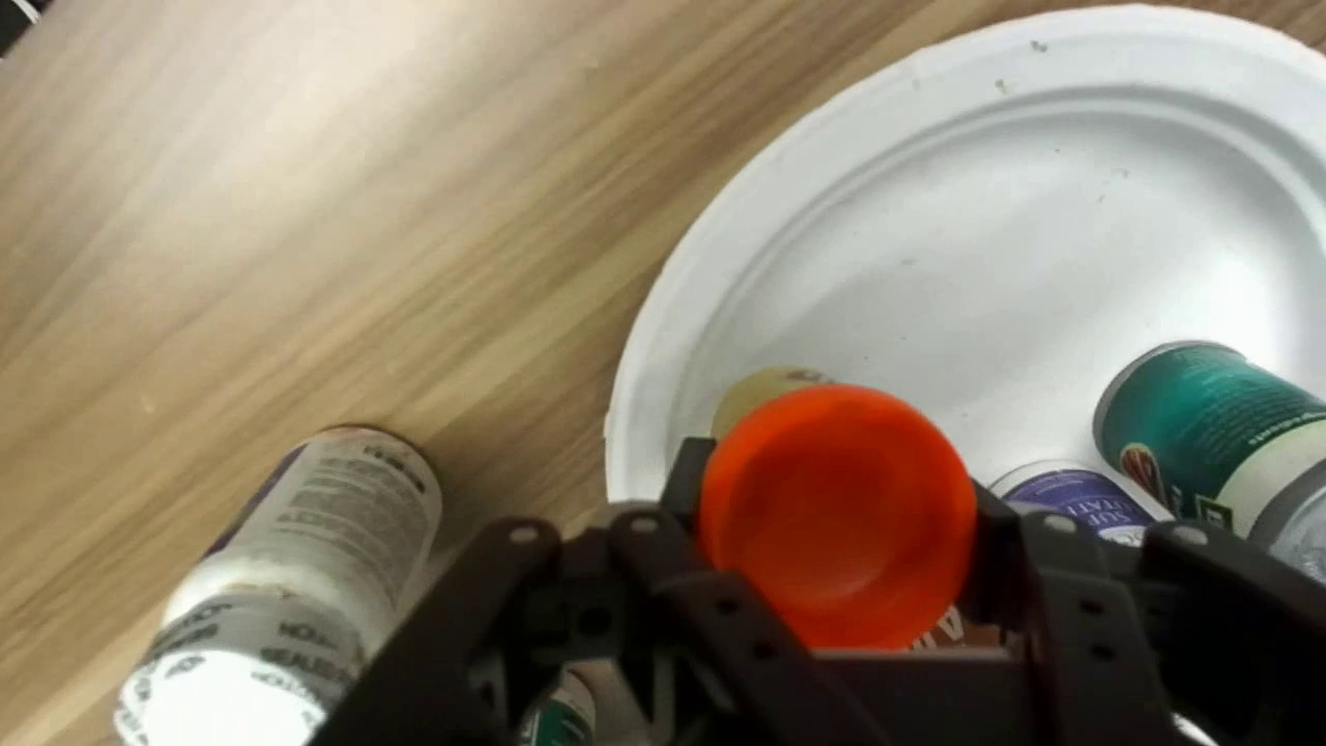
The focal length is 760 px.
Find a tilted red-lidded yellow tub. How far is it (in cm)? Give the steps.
Position in the image: (834, 523)
Endpoints: (702, 487), (975, 542)
Apparent size = √((975 - 702)² + (542 - 487)²) = 278 px
Physical size ≈ 5.1 cm
Depth = focal length · physical size / apparent size = 760 · 5.1 / 278 = 13.9 cm
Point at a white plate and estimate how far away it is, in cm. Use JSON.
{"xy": [993, 259], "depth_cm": 19.8}
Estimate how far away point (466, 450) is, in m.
0.216
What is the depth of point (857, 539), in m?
0.141
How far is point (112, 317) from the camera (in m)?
0.195
